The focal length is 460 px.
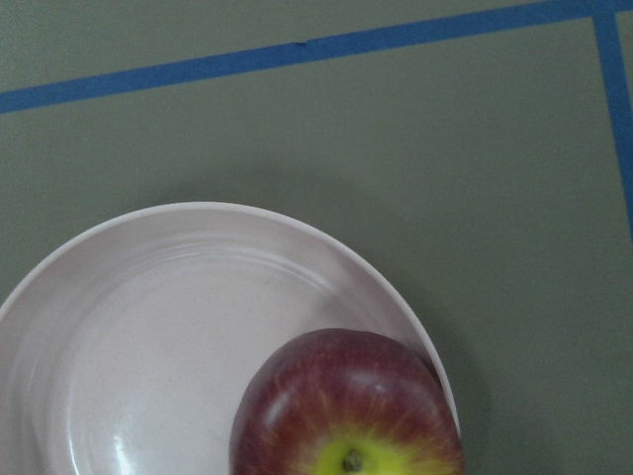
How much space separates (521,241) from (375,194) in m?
0.07

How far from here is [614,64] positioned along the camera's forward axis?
19.8 centimetres

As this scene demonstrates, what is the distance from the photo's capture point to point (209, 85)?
20.7 centimetres

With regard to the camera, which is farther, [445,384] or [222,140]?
[222,140]

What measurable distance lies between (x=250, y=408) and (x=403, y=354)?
0.191 ft

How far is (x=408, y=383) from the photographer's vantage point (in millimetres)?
158

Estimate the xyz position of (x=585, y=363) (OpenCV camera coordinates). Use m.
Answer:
(0.116, 0.054, 0.198)

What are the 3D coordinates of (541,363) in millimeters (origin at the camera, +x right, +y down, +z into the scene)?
(97, 54, 198)

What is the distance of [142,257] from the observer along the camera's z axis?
19.5 cm

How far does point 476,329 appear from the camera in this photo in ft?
0.66

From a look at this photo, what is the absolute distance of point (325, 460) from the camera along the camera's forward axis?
0.495 feet

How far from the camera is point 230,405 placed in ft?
0.66

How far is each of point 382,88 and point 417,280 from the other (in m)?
0.09

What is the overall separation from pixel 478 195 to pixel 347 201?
0.06 meters

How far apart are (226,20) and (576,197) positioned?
17.3cm

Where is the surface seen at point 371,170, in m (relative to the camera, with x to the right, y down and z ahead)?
(0.024, -0.030, 0.203)

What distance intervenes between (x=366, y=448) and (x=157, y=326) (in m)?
0.10

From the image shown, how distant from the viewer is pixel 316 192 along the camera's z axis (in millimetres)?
204

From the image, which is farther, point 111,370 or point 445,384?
point 111,370

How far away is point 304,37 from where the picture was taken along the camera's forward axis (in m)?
0.20
